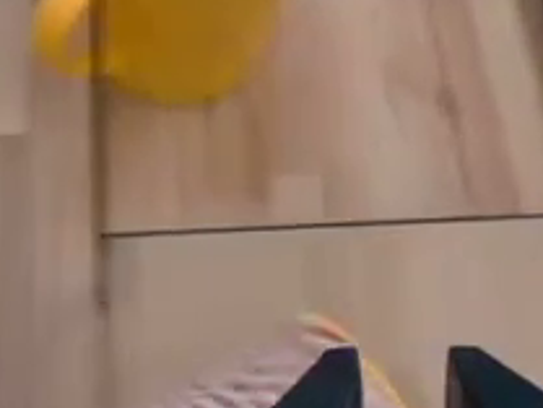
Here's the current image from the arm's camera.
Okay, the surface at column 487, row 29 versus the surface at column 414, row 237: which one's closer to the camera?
the surface at column 414, row 237
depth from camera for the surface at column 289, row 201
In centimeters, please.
approximately 35.6 centimetres
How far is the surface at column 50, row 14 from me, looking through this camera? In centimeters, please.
approximately 30.1 centimetres
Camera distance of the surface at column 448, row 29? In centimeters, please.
approximately 41.5 centimetres
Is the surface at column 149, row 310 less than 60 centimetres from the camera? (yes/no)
yes
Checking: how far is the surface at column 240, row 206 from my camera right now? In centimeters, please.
approximately 35.1 centimetres
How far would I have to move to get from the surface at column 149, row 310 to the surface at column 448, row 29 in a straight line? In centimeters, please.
approximately 22.5 centimetres
